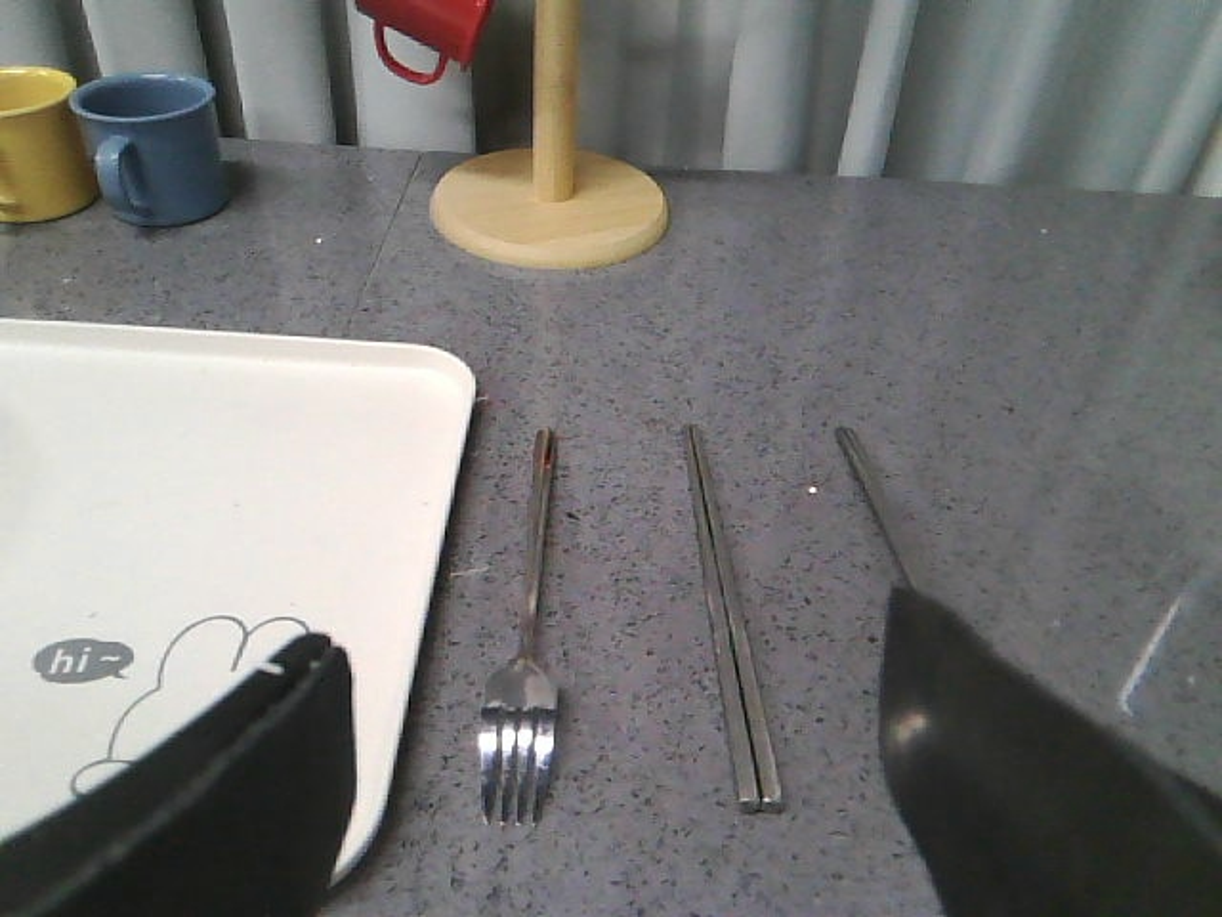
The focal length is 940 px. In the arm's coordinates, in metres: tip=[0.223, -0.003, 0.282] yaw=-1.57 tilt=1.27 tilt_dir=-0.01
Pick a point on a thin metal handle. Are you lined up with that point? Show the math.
Thin metal handle: at (875, 499)
Spot straight below the gripper: below the picture
Gap right in the picture ≈ 0.113 m
Gap up in the picture ≈ 0.228 m
Picture right, in the arm's axes = (cos(yaw), sin(yaw)) = (cos(-1.57), sin(-1.57)) = (0.001, -1.000)
Picture up, in the arm's axes = (-sin(yaw), cos(yaw)) = (1.000, 0.001)
Move = gap right × picture right + gap up × picture up = 0.113 × (0.001, -1.000) + 0.228 × (1.000, 0.001) = (0.228, -0.113) m
Goal = tip + move = (0.223, -0.003) + (0.228, -0.113) = (0.451, -0.116) m
Distance to move = √(0.228² + (-0.113)²) = 0.254 m
Lined up (within 0.02 m)? 0.254 ≥ 0.02, so no
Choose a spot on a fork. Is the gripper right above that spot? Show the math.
Fork: at (527, 631)
Spot straight below the gripper: below the picture
Gap right in the picture ≈ -0.031 m
Gap up in the picture ≈ 0.152 m
Picture right, in the arm's axes = (cos(yaw), sin(yaw)) = (cos(-1.57), sin(-1.57)) = (0.001, -1.000)
Picture up, in the arm's axes = (-sin(yaw), cos(yaw)) = (1.000, 0.001)
Move = gap right × picture right + gap up × picture up = -0.031 × (0.001, -1.000) + 0.152 × (1.000, 0.001) = (0.152, 0.031) m
Goal = tip + move = (0.223, -0.003) + (0.152, 0.031) = (0.375, 0.028) m
Distance to move = √(0.152² + 0.031²) = 0.155 m
Lined up (within 0.02 m)? 0.155 ≥ 0.02, so no
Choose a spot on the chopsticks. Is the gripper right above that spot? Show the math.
Chopsticks: at (730, 616)
Spot straight below the gripper: below the picture
Gap right in the picture ≈ 0.044 m
Gap up in the picture ≈ 0.162 m
Picture right, in the arm's axes = (cos(yaw), sin(yaw)) = (cos(-1.57), sin(-1.57)) = (0.001, -1.000)
Picture up, in the arm's axes = (-sin(yaw), cos(yaw)) = (1.000, 0.001)
Move = gap right × picture right + gap up × picture up = 0.044 × (0.001, -1.000) + 0.162 × (1.000, 0.001) = (0.162, -0.044) m
Goal = tip + move = (0.223, -0.003) + (0.162, -0.044) = (0.385, -0.047) m
Distance to move = √(0.162² + (-0.044)²) = 0.168 m
Lined up (within 0.02 m)? 0.168 ≥ 0.02, so no
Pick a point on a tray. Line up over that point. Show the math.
Tray: at (230, 459)
Spot straight below the gripper: below the picture
Gap right in the picture ≈ -0.161 m
Gap up in the picture ≈ 0.237 m
Picture right, in the arm's axes = (cos(yaw), sin(yaw)) = (cos(-1.57), sin(-1.57)) = (0.001, -1.000)
Picture up, in the arm's axes = (-sin(yaw), cos(yaw)) = (1.000, 0.001)
Move = gap right × picture right + gap up × picture up = -0.161 × (0.001, -1.000) + 0.237 × (1.000, 0.001) = (0.237, 0.161) m
Goal = tip + move = (0.223, -0.003) + (0.237, 0.161) = (0.460, 0.158) m
Distance to move = √(0.237² + 0.161²) = 0.287 m
Lined up before moving (within 0.02 m)? 0.287 ≥ 0.02, so no
